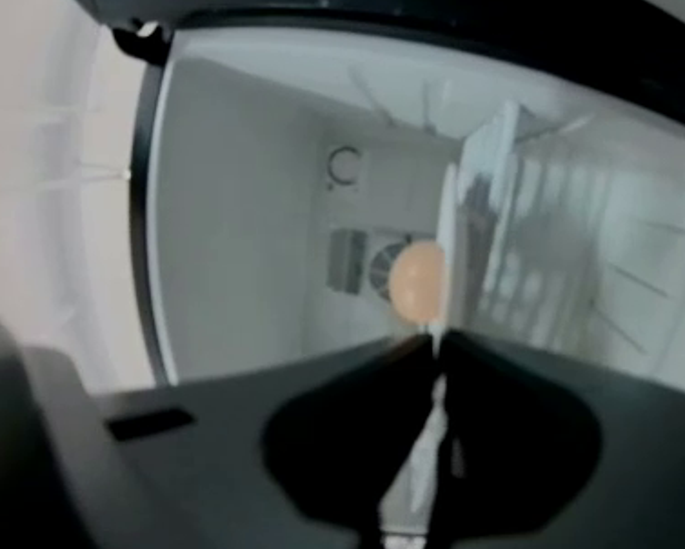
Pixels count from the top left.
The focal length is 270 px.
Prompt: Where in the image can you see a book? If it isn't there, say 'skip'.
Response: skip

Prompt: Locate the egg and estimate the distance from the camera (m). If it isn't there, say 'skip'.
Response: (416, 279), 0.147 metres

